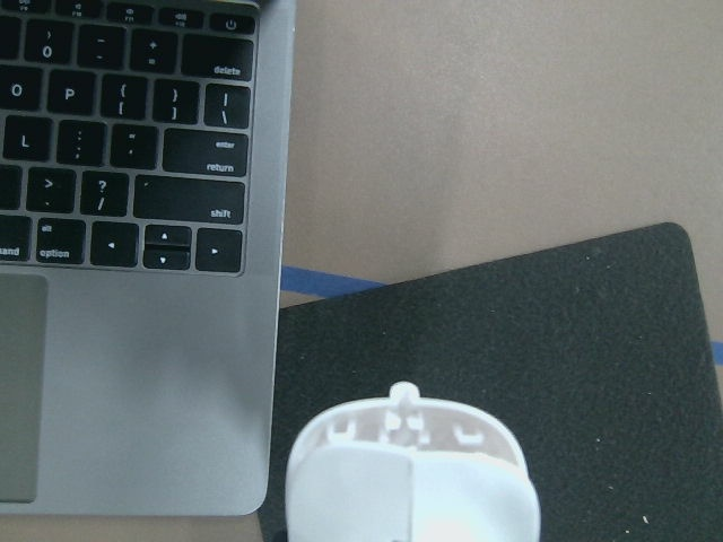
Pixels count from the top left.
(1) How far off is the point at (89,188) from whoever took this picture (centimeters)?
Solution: 19.9 centimeters from the camera.
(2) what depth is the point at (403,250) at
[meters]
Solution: The camera is 0.221 meters from the point at (403,250).
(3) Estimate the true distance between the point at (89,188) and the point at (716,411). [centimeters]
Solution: About 28.1 centimeters, straight-line.
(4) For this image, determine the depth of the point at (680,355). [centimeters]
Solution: It's 23.2 centimeters away.
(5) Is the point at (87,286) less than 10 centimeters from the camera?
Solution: no
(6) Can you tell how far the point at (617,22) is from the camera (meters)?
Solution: It's 0.230 meters away.
